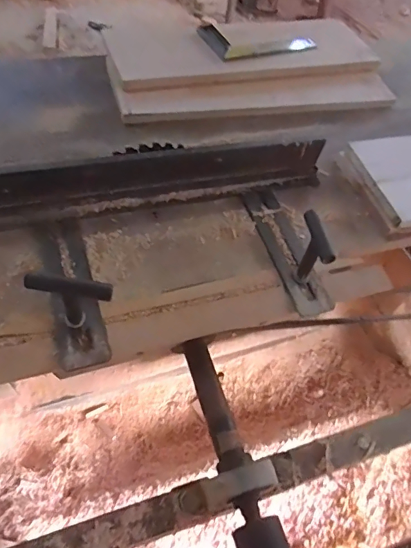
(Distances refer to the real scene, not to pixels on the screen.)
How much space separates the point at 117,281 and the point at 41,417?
30.31 inches

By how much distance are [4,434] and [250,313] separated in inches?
33.87

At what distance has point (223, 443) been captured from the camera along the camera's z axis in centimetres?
59.2

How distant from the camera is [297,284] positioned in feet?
2.191

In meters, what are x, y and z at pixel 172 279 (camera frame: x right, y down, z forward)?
(-0.049, 0.008, 0.652)

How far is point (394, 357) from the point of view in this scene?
128.5 cm

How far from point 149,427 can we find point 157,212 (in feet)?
2.618

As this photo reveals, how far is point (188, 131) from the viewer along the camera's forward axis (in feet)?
2.806

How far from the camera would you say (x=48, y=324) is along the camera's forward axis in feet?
1.909

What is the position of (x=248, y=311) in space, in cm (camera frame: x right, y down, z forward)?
(6.4, 5.5, 64.9)

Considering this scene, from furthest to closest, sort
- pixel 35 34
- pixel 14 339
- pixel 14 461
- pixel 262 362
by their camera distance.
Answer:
pixel 35 34, pixel 262 362, pixel 14 461, pixel 14 339

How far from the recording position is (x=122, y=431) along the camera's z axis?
125.9cm

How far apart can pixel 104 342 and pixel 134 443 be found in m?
0.780

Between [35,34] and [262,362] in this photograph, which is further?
[35,34]

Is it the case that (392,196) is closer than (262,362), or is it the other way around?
(392,196)

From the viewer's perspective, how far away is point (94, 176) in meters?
0.669

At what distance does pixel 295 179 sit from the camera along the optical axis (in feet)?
2.644

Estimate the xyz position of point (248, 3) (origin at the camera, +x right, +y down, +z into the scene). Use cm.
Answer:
(23.7, -150.9, 246.2)

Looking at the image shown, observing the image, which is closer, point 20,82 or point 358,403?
point 20,82

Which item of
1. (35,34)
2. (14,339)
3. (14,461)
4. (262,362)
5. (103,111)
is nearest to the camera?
(14,339)

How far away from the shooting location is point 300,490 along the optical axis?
121.6 cm

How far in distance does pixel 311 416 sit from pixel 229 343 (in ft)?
1.057

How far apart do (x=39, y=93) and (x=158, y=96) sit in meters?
0.246
